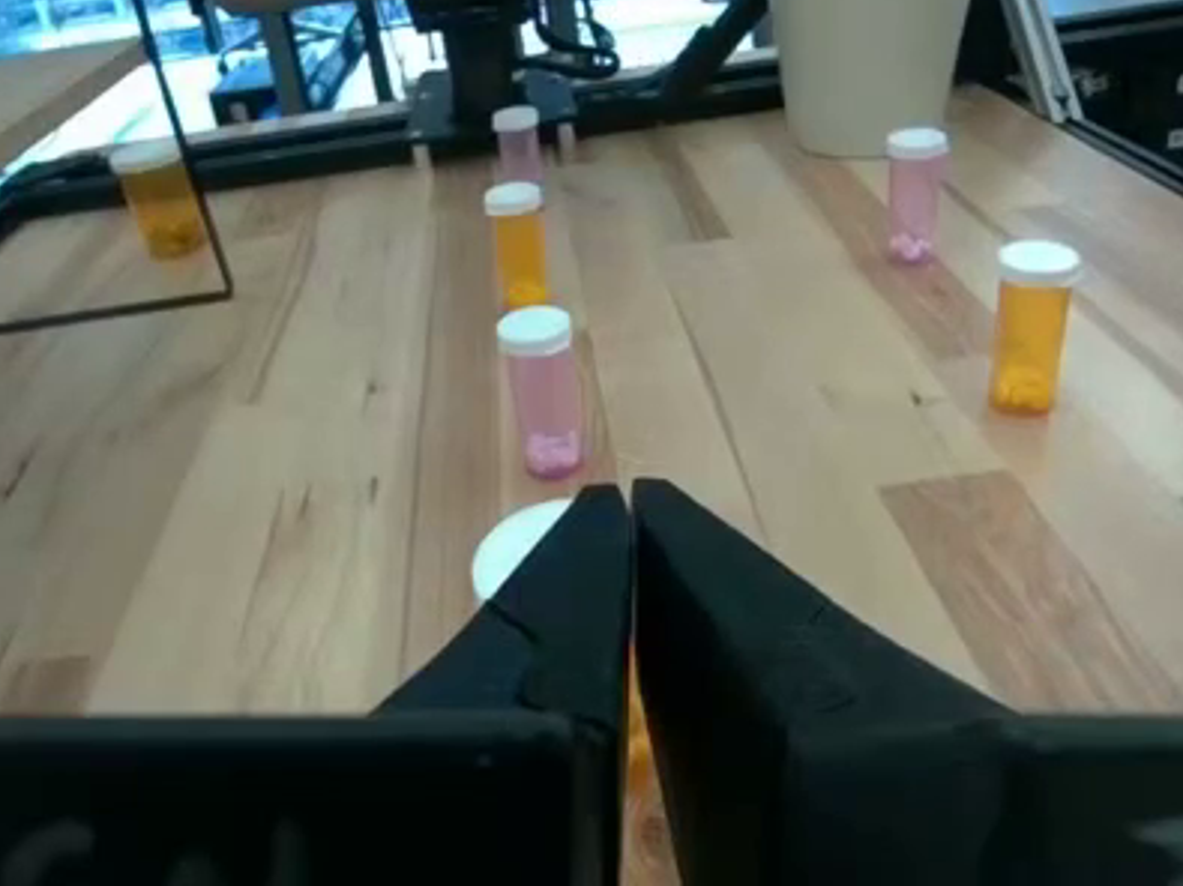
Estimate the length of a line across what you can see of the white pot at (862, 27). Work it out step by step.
Actual size ≈ 11.1 cm
Edges: (775, 34), (963, 20)
Size in pixels = sqrt((963 - 775)^2 + (34 - 20)^2) = 189 px
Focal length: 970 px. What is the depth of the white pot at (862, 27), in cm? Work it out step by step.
Distance from the camera = focal length * actual size / size in pixels = 970 * 11.1 / 189 = 57.0 cm
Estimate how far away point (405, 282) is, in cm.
54.4
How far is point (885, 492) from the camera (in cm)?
33.6
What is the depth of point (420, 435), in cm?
40.7
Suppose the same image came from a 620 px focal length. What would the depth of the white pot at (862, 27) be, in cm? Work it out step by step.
Distance from the camera = focal length * actual size / size in pixels = 620 * 11.1 / 189 = 36.4 cm
